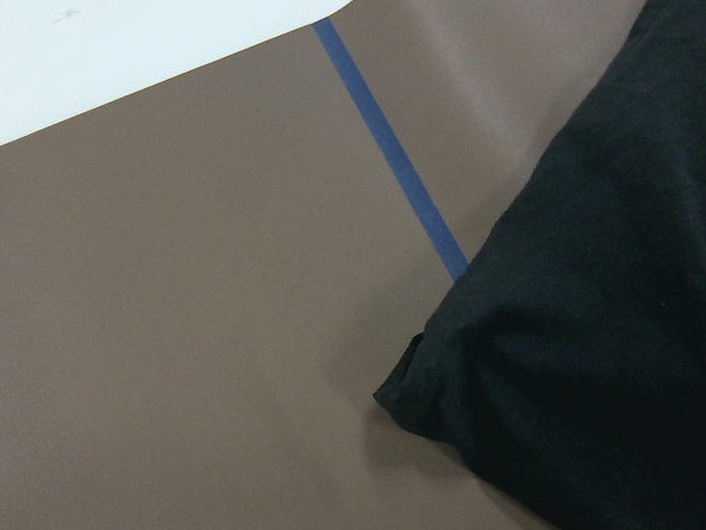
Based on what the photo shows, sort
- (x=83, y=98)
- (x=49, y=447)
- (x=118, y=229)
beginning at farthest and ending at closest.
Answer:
(x=83, y=98) → (x=118, y=229) → (x=49, y=447)

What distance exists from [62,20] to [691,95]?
45.2 cm

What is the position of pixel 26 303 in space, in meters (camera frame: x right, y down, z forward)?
(-0.155, 0.018, 0.260)

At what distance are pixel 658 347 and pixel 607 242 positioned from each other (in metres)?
0.05

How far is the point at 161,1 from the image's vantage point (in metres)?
0.45

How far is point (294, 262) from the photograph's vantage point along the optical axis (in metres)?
0.26

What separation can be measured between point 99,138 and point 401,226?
0.540 feet

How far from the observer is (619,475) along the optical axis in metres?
0.21

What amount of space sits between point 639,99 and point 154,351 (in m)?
0.25

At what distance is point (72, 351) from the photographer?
0.25 meters

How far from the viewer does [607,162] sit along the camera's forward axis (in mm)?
251

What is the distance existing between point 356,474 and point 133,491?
94mm

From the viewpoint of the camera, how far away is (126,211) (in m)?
0.27

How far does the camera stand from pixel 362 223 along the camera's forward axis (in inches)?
10.46

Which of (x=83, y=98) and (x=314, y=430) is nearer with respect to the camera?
(x=314, y=430)

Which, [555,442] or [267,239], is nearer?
[555,442]

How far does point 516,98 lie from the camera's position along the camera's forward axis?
0.28 m

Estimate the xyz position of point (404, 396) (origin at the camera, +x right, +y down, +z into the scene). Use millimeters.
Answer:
(21, 53, 226)

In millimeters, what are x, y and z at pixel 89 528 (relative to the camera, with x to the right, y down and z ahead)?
(-109, 109, 226)

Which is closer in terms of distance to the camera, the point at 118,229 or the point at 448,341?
the point at 448,341

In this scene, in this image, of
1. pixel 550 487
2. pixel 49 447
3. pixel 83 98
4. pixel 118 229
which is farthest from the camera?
pixel 83 98

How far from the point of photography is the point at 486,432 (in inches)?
8.72

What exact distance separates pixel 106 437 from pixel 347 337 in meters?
0.11
